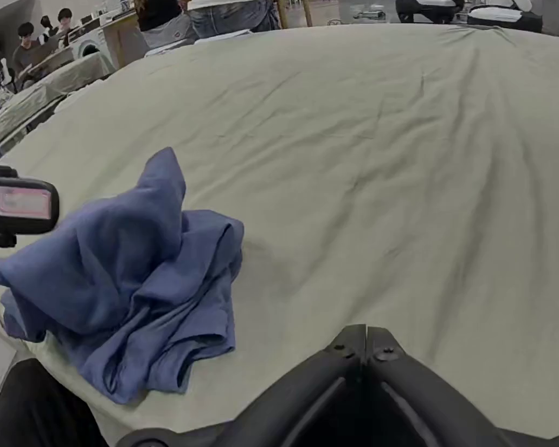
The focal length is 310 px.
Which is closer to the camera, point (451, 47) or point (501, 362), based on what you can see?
point (501, 362)

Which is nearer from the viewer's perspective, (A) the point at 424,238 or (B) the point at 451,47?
(A) the point at 424,238

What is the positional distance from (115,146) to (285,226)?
40.8 cm

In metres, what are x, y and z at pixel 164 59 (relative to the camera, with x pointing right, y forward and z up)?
(-0.488, 1.065, 0.607)

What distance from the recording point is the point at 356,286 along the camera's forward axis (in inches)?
8.14

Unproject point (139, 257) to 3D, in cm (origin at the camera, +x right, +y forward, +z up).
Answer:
(-9.5, 19.8, -2.3)

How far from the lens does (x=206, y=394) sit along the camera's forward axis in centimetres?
18.0

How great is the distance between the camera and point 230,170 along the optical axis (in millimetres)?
351

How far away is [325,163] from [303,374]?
264 mm

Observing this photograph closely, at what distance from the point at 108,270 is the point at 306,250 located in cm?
14.7

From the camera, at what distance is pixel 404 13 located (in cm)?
274.0

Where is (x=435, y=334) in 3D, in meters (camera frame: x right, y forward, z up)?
(0.091, 0.166, -0.071)

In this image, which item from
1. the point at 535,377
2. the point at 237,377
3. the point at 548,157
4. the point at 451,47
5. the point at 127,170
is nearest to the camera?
the point at 535,377

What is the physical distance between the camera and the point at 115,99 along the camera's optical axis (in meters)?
0.786

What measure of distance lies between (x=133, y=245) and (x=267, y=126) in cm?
27.1

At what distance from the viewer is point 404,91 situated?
1.343 feet

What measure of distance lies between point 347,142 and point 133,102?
1.982ft

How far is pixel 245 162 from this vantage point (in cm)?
35.7

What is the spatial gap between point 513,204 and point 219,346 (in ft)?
0.857

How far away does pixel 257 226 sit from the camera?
275 millimetres

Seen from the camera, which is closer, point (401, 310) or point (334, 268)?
point (401, 310)

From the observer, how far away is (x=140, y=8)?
1.471m

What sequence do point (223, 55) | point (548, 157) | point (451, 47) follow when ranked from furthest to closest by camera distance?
1. point (223, 55)
2. point (451, 47)
3. point (548, 157)
